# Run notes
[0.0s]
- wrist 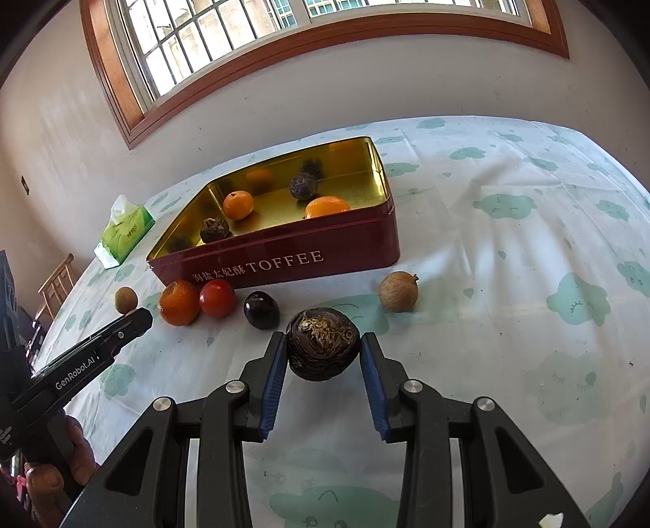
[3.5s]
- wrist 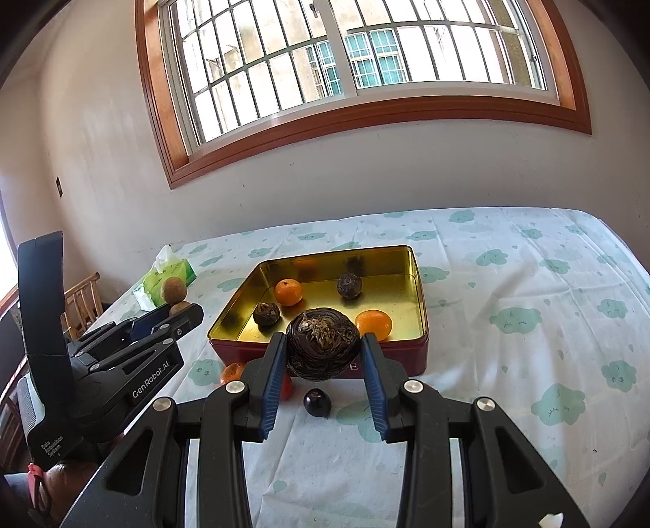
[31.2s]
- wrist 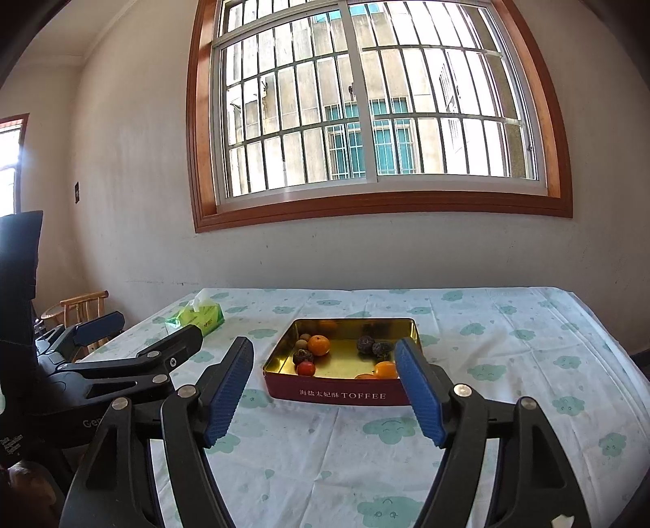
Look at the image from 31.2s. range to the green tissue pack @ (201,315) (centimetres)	56
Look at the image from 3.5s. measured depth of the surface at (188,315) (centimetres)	18
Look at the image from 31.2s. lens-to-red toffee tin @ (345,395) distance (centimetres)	32
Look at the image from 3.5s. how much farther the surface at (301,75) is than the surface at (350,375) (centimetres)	48
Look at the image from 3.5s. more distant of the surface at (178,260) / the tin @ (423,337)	surface at (178,260)
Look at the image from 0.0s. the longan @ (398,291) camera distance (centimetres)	14
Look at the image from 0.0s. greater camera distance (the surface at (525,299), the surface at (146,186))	surface at (146,186)
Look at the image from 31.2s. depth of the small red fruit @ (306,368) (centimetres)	39
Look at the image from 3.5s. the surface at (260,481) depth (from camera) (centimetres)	16
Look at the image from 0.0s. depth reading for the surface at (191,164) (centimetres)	73
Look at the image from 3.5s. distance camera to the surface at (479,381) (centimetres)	19
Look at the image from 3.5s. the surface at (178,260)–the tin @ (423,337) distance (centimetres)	53
